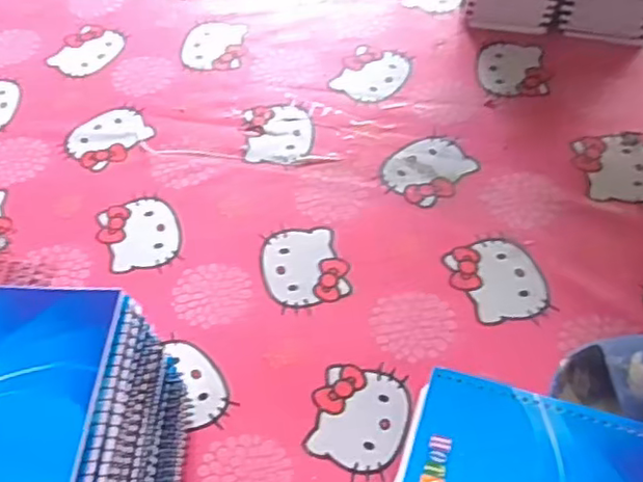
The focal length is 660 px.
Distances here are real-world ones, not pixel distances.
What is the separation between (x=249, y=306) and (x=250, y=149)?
0.583 ft

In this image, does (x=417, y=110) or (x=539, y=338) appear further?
(x=417, y=110)

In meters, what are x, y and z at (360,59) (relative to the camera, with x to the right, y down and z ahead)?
(0.042, -0.194, 0.716)

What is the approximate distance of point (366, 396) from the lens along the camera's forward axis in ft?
1.647

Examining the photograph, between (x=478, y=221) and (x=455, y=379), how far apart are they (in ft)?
0.762

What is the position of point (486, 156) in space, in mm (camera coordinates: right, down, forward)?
(156, -80, 629)

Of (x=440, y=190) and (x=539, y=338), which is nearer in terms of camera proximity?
(x=539, y=338)

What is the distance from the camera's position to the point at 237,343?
0.534 metres

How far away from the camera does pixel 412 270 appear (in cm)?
56.3

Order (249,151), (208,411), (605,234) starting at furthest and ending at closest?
1. (249,151)
2. (605,234)
3. (208,411)

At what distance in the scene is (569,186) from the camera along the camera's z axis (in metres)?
0.602

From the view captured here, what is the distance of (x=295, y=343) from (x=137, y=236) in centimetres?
18.5

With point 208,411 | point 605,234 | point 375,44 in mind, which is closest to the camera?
point 208,411

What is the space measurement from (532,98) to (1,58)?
0.585 meters

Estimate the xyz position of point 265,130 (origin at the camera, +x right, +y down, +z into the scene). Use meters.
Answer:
(-0.056, -0.110, 0.667)

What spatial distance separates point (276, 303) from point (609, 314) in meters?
0.269

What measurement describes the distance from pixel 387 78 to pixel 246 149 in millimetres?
169

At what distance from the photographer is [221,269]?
0.578m

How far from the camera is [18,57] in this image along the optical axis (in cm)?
75.4

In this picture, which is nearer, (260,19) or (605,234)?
(605,234)

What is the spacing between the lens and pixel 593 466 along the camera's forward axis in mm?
357

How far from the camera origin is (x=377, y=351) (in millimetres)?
521

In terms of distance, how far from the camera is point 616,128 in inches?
25.07
